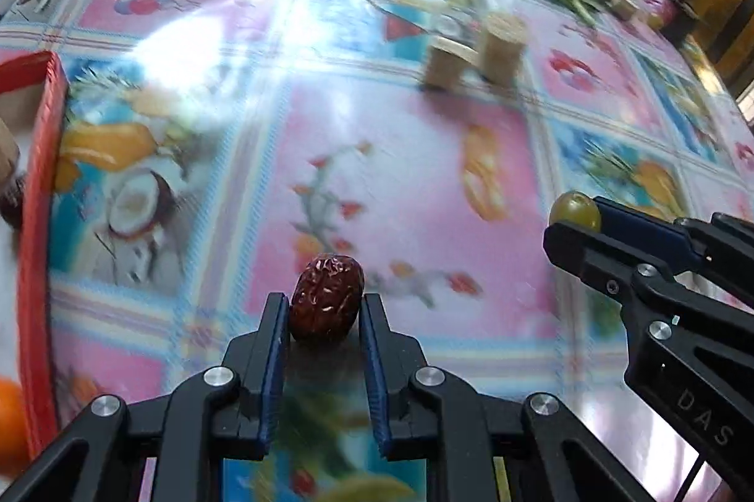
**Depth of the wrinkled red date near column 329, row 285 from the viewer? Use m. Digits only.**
0.116

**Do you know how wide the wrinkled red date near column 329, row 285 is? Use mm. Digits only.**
21

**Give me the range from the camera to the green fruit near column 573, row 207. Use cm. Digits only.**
12.6

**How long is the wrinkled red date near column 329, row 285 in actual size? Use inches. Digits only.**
1.2

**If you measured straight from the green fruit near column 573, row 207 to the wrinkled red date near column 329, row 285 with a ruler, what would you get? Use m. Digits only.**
0.099

